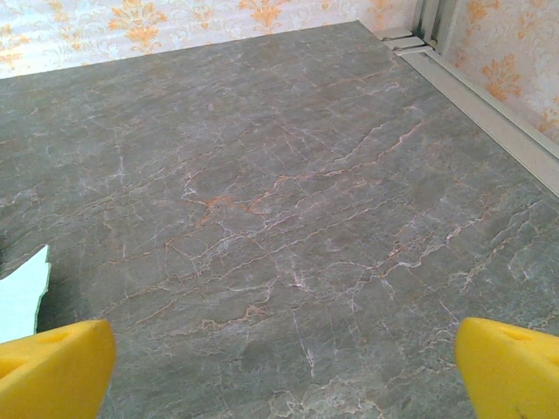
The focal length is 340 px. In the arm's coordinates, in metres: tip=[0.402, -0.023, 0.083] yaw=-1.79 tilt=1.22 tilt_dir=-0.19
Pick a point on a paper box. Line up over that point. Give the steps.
Paper box: pixel (19, 295)
Where the gripper would land: (297, 402)
Gap right in the picture ≈ -0.141 m
Gap up in the picture ≈ 0.048 m
Picture right, in the arm's axes = (cos(yaw), sin(yaw)) = (cos(-1.79), sin(-1.79)) = (-0.217, -0.976)
Picture up, in the arm's axes = (-sin(yaw), cos(yaw)) = (0.976, -0.217)
Move = gap right × picture right + gap up × picture up = -0.141 × (-0.217, -0.976) + 0.048 × (0.976, -0.217) = (0.077, 0.127) m
Target = tip + move = (0.402, -0.023) + (0.077, 0.127) = (0.479, 0.104) m
Length of the move = √(0.077² + 0.127²) = 0.149 m
Lined up already (within 0.02 m)? 0.149 ≥ 0.02, so no
